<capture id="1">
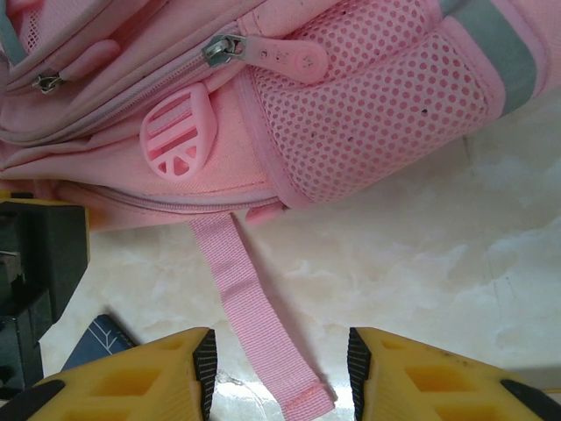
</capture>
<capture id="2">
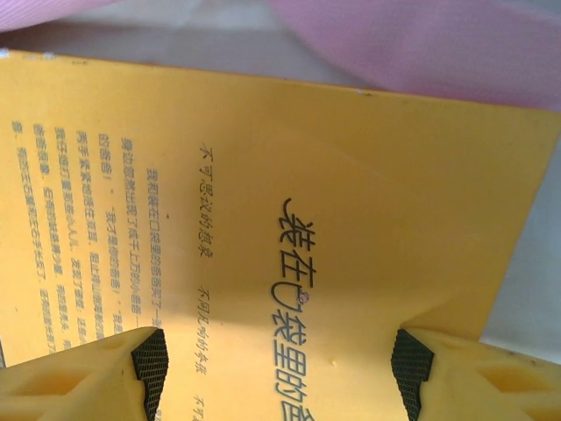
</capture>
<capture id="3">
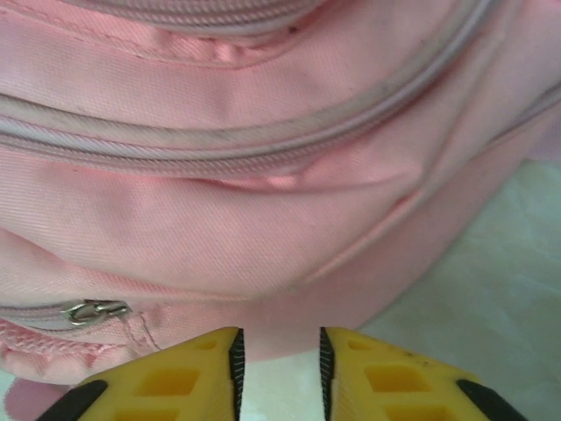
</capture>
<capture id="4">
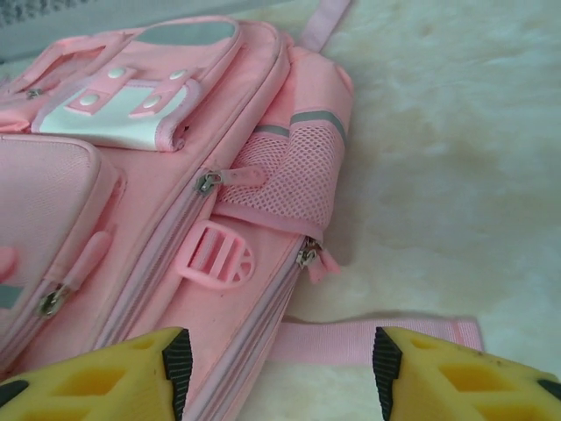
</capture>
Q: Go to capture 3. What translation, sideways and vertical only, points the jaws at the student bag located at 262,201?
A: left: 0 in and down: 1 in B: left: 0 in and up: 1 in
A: B: left: 0 in and up: 1 in
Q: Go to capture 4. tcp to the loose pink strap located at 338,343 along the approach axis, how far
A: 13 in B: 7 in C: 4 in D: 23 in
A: C: 4 in
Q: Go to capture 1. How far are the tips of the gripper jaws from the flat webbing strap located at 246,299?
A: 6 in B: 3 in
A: B: 3 in
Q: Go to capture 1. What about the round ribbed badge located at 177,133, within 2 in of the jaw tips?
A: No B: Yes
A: A: No
